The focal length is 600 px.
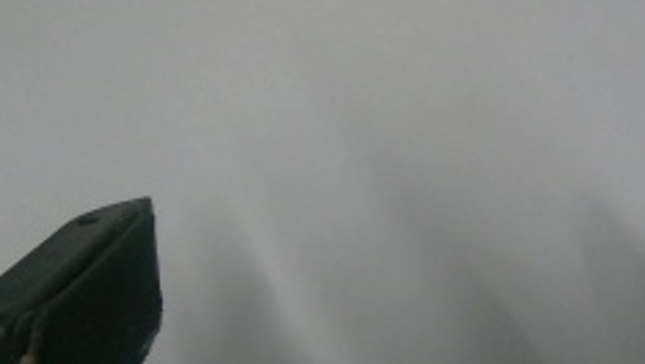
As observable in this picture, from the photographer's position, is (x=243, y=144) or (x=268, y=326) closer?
(x=268, y=326)

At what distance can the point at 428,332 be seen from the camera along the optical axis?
0.409 ft

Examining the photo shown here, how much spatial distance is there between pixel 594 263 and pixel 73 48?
0.15m

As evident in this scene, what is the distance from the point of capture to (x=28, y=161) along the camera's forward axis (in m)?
0.15

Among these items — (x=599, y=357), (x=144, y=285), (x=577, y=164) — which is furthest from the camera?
(x=577, y=164)

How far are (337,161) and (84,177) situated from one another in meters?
0.06

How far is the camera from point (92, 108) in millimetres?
162

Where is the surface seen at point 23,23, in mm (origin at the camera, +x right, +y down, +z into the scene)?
(-87, -46, 180)

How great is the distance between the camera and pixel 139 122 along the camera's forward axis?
158 millimetres

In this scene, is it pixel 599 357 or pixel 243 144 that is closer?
pixel 599 357

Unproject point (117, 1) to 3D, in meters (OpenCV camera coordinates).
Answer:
(-0.061, -0.054, 0.183)

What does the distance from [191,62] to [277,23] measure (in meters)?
0.03

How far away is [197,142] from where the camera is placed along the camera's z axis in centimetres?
15.4

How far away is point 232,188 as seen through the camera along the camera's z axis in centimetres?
14.6

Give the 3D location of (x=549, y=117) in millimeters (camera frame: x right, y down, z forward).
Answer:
(59, -17, 152)

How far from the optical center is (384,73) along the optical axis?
16.2 cm

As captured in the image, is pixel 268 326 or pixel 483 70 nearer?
pixel 268 326

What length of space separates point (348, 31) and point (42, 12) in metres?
0.09

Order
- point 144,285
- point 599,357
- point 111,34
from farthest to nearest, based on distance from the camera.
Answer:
point 111,34 > point 599,357 > point 144,285

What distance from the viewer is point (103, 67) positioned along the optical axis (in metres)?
0.17

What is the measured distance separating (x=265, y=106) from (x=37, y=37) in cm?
7.3

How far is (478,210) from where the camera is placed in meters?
0.14
